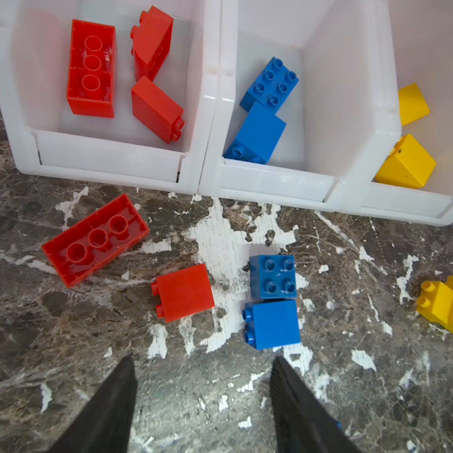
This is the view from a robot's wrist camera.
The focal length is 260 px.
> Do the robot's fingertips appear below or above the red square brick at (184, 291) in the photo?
below
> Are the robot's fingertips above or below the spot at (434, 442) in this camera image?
above
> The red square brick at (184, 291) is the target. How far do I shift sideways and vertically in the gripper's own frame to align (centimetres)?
1.2 to the left / 3.8 down
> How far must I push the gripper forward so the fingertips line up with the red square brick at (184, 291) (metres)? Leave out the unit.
0.087
